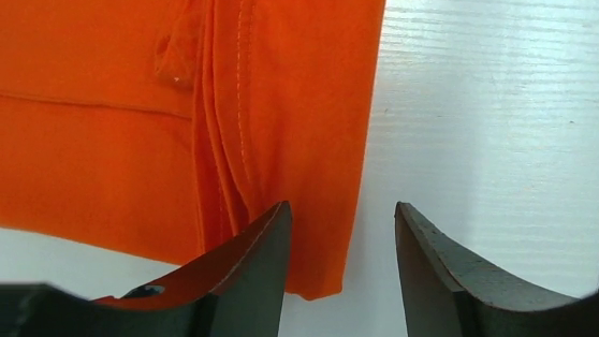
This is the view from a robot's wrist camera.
The cloth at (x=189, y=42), left of the hand or right of it? Left
What distance along the pointing axis separates the jaws from the cloth? Roughly is fine. Don't use digits. Sixty-nine millimetres
